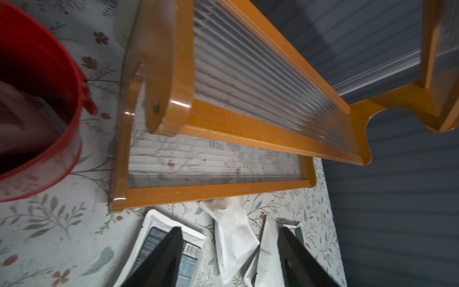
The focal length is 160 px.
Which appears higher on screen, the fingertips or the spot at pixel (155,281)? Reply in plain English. In the photo, the fingertips appear higher than the spot at pixel (155,281).
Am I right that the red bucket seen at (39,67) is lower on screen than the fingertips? No.
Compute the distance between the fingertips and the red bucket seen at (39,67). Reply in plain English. I'd put it at 17.3cm.
